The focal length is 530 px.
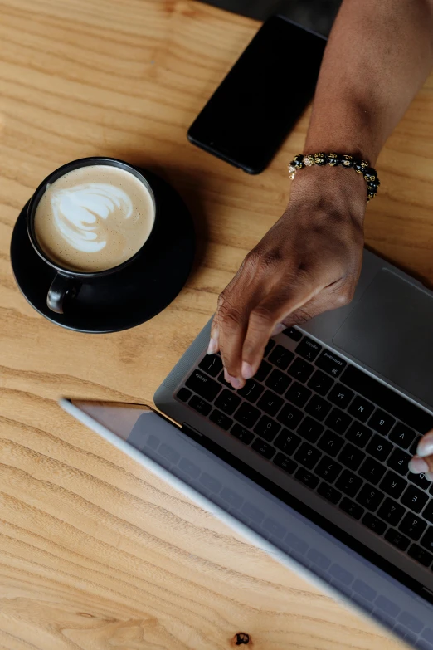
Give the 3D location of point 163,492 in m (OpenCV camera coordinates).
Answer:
(-0.05, 0.17, 0.54)

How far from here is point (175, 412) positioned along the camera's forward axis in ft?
1.75

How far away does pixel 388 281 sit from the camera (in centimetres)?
56

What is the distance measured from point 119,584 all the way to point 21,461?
0.52ft

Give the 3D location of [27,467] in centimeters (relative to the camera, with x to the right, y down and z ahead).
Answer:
(-20, 15, 55)

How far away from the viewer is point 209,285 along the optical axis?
0.58 metres

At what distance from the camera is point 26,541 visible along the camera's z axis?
53 cm

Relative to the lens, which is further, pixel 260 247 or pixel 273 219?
pixel 273 219

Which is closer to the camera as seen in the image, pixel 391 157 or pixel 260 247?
pixel 260 247

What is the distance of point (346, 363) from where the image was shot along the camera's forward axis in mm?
534

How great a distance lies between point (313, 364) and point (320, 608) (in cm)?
24

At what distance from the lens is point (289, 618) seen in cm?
51

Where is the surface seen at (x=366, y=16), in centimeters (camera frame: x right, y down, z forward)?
(16, -34, 57)

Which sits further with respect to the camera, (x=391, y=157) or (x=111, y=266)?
(x=391, y=157)

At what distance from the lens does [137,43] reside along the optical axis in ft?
2.16

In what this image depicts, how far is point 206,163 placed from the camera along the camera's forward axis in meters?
0.61

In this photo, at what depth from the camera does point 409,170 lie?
604mm

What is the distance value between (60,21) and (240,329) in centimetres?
48

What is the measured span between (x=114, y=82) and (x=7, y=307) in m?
0.30

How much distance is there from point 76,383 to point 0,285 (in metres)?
0.14

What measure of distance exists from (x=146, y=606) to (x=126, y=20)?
675mm
